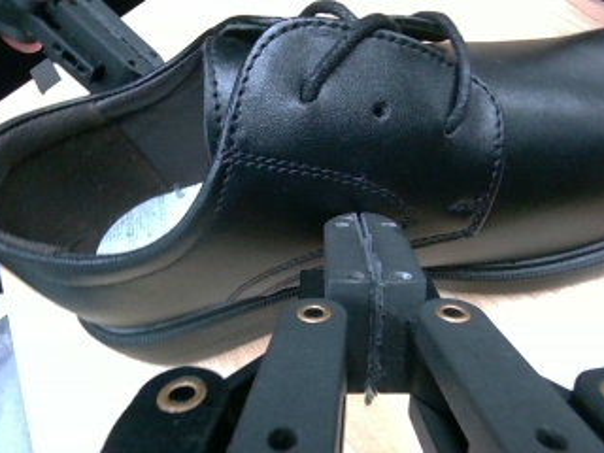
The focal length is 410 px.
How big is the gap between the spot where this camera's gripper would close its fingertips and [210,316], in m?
0.054

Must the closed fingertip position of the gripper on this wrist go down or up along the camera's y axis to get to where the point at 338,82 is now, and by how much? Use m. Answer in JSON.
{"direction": "up", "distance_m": 0.038}

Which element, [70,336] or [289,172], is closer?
[289,172]

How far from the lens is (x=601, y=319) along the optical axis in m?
0.137

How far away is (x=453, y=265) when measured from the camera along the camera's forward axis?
5.60 inches

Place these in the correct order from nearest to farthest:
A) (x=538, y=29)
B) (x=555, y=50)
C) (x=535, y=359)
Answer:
(x=555, y=50)
(x=535, y=359)
(x=538, y=29)

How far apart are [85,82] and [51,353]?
137mm

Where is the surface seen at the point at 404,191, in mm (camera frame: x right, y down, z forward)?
(25, -9, 99)

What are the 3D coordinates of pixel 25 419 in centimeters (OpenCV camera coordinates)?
(-13.4, 9.4, 20.6)

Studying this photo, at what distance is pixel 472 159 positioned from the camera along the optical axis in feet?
0.316

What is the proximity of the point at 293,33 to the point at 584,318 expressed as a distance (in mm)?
136

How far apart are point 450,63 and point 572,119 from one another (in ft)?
0.113

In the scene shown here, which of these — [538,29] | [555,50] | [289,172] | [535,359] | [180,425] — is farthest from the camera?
[538,29]

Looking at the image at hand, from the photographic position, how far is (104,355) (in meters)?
0.200

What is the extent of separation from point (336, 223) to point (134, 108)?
0.270ft

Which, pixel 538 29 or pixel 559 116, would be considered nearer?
pixel 559 116

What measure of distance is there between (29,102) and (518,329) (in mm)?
392

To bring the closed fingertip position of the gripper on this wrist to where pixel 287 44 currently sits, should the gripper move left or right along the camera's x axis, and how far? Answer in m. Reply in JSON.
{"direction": "left", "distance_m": 0.018}

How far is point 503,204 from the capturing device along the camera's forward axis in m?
0.106

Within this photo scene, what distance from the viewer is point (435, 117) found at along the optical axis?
9.3 centimetres

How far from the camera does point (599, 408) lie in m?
0.051

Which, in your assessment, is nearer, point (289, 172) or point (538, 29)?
point (289, 172)

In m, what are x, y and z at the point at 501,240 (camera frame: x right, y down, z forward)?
(0.061, 0.004, 0.122)

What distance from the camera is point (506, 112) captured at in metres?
0.095

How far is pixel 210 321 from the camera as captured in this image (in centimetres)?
13.5

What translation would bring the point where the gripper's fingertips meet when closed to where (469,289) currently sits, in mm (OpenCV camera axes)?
(49, 18, 43)

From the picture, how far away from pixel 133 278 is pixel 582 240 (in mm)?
134
